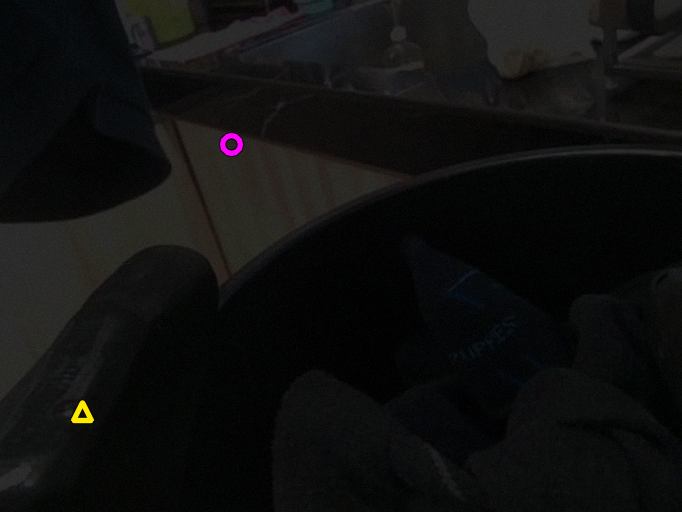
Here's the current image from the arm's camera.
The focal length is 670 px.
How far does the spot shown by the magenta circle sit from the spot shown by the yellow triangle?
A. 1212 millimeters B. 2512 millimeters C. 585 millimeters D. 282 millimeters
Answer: A.
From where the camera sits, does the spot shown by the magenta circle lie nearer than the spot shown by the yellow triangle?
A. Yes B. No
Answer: B.
